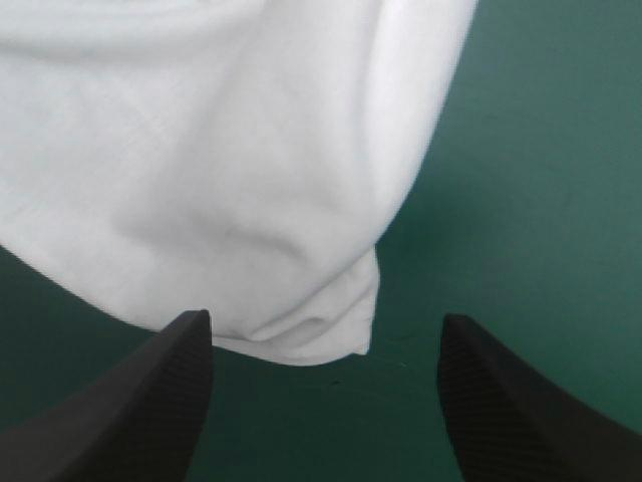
Measure the straight-line distance from the surface at (220, 103) to the cover seen at (271, 171). Answer in inches. Round it. 1 inch.
Measure the straight-line distance from the T-shirt seen at (200, 152) to the surface at (296, 405). Answer in inches. Round it. 4 inches.
Measure the straight-line distance from the surface at (51, 366) to the surface at (201, 261). Answer in inches. Round it. 3 inches.
Measure the straight-line distance from the surface at (397, 389) to the surface at (187, 201). Answer in inches. Round it. 4 inches.
please estimate depth for the cover seen at (271, 171)
Answer in inches. Round it. 6 inches.
Estimate the camera's range to the surface at (51, 366). Answer in inches. Round it. 8 inches.
distance from camera to the T-shirt seen at (200, 152), in inches? Round it. 7 inches.
